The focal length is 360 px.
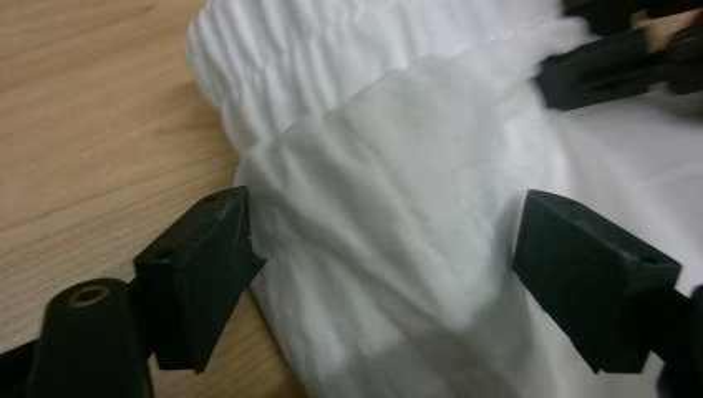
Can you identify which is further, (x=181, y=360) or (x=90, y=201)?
(x=90, y=201)

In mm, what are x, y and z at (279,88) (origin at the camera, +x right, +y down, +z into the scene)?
(-22, -34, 112)

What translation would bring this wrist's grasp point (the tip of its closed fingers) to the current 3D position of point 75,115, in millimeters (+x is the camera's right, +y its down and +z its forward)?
(-99, -35, 2)

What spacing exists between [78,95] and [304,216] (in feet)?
0.30

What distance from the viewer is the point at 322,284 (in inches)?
3.59

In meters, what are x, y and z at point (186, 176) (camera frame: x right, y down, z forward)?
(-0.052, -0.007, 0.113)

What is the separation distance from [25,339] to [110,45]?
0.331 ft

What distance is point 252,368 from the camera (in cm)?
9.5

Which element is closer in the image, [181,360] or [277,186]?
[181,360]

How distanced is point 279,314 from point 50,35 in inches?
5.18

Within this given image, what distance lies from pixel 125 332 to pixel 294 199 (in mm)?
48

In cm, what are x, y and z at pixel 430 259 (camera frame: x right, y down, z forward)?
(2.0, 1.6, 9.4)

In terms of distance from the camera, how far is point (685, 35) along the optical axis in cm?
11.9

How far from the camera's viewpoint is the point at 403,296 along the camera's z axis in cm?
9.1

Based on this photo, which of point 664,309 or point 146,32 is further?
point 146,32

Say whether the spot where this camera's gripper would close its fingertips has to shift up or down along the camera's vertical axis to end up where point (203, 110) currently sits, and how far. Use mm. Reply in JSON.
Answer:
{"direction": "up", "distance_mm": 36}

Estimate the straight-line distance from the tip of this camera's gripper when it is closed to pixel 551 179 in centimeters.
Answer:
5.9

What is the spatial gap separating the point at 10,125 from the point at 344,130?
0.10 meters

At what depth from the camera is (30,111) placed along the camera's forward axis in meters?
0.11

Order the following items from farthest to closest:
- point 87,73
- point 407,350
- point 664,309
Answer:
point 87,73
point 407,350
point 664,309

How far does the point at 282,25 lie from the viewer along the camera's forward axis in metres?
0.12

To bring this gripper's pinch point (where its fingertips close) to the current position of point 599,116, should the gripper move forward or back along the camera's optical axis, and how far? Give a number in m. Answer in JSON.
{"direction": "forward", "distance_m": 0.036}

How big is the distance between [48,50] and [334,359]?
0.14 m

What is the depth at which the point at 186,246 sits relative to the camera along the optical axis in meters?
0.07

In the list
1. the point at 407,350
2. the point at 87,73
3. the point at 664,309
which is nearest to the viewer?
the point at 664,309

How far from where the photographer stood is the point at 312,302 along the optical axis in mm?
89

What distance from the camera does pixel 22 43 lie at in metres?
0.12
